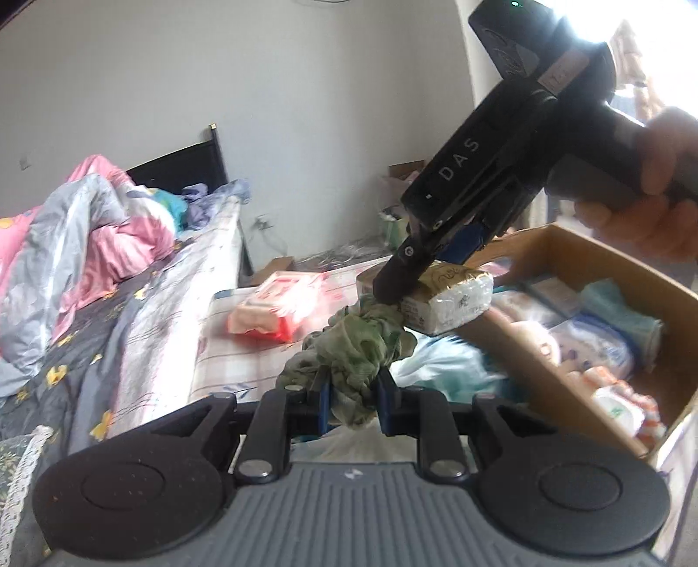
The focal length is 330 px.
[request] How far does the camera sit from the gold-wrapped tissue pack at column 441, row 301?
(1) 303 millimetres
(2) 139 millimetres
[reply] 2
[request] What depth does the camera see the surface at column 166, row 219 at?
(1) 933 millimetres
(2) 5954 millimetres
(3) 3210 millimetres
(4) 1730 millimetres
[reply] 1
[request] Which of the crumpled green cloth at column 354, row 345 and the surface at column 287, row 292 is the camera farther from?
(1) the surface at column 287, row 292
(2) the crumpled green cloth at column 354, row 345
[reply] 1
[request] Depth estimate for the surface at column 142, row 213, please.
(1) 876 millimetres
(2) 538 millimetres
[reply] 1
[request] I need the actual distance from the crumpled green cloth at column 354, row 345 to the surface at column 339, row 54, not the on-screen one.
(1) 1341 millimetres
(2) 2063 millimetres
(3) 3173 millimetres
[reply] 2
